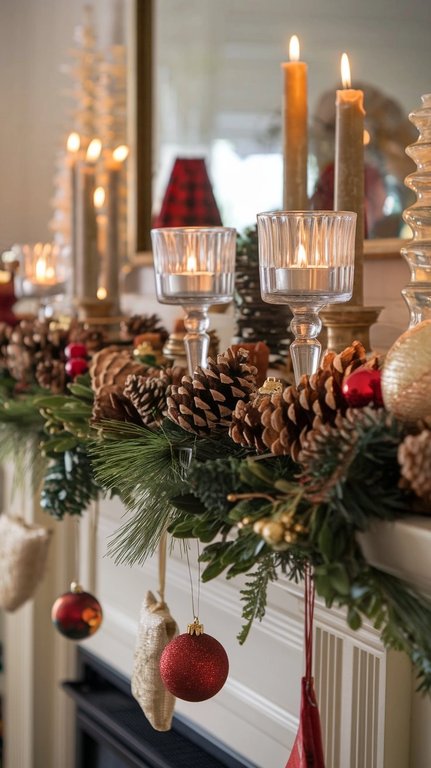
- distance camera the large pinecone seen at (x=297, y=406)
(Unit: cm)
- Around 90.2 cm
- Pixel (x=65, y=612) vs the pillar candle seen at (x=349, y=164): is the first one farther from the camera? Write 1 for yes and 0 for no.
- 1
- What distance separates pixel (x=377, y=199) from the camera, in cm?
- Around 131.0 cm
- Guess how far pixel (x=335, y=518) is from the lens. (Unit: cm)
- Around 83.0 cm
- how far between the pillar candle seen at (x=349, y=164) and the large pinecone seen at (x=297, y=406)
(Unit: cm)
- Around 30.6 cm
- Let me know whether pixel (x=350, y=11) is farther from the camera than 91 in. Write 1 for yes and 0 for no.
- 0
